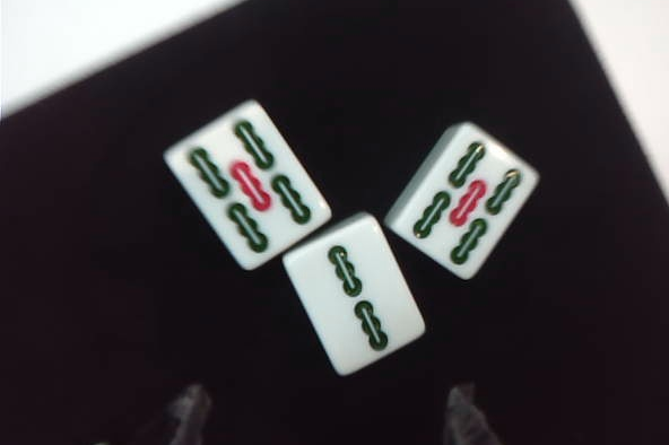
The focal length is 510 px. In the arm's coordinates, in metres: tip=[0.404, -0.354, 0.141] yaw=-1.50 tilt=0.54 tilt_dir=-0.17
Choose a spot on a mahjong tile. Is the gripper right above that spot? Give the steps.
Mahjong tile: pixel (237, 167)
Where the gripper would land: (311, 331)
Gap right in the picture ~ -0.023 m
Gap up in the picture ~ 0.051 m
Picture right, in the arm's axes = (cos(yaw), sin(yaw)) = (cos(-1.50), sin(-1.50)) = (0.071, -0.997)
Picture up, in the arm's axes = (-sin(yaw), cos(yaw)) = (0.997, 0.071)
Move = gap right * picture right + gap up * picture up = -0.023 * (0.071, -0.997) + 0.051 * (0.997, 0.071) = (0.049, 0.027) m
New position = tip + move = (0.404, -0.354) + (0.049, 0.027) = (0.453, -0.327) m
Length of the move = sqrt(0.049**2 + 0.027**2) = 0.056 m
Lined up (within 0.02 m)? 0.056 >= 0.02, so no
